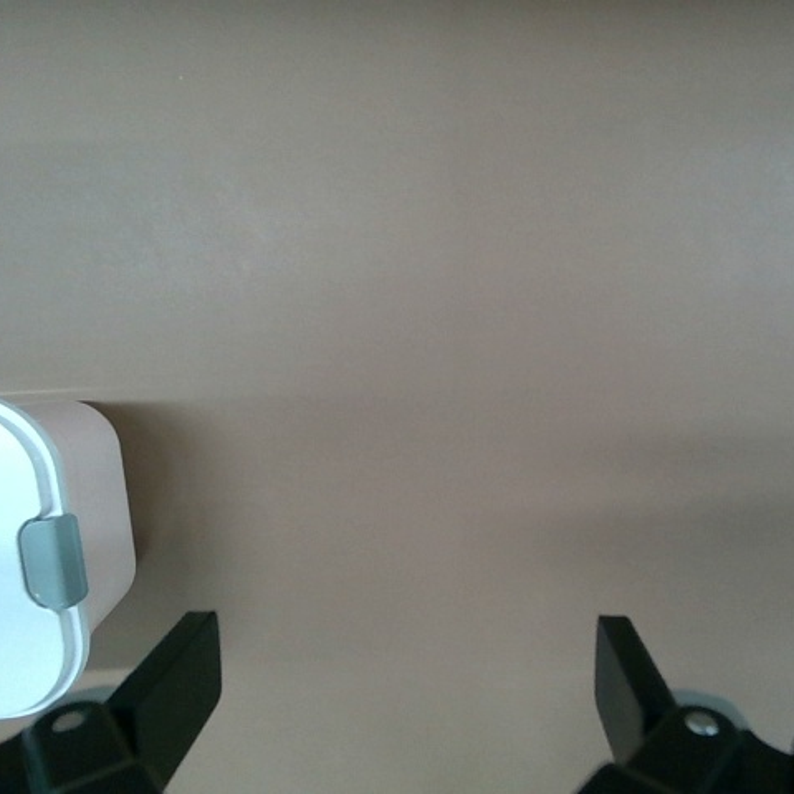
Operator: What is the lateral distance, with direction, from the gripper tips to the lid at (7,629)?
Robot: 30.0 centimetres to the left to line up with the lid.
Operator: Moving forward 60 centimetres along where it's aimed, does the hand stay short of the lid? Answer yes or no.
Robot: no
